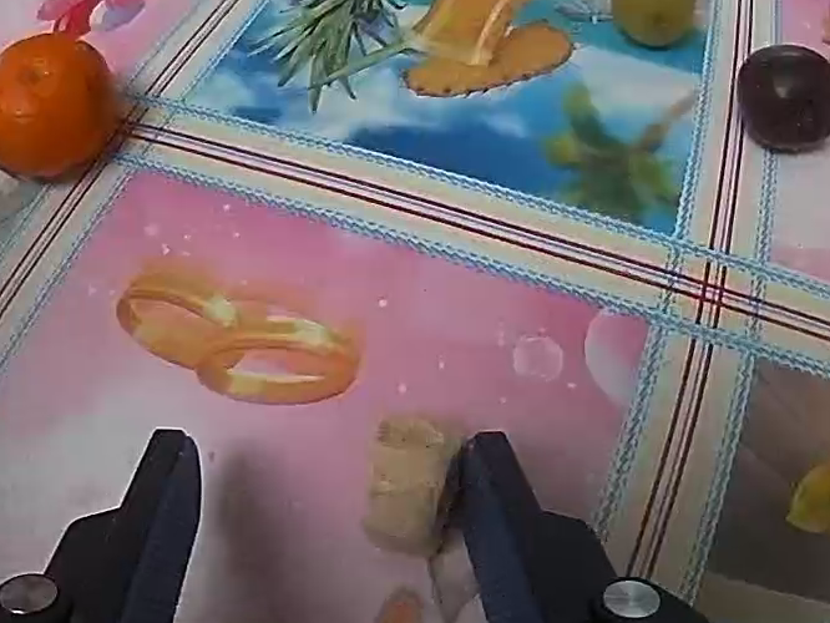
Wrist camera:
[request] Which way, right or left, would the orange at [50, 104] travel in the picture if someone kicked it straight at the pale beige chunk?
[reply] right
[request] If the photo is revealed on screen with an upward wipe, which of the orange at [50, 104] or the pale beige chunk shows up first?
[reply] the pale beige chunk
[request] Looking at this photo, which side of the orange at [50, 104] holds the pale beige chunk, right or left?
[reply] right
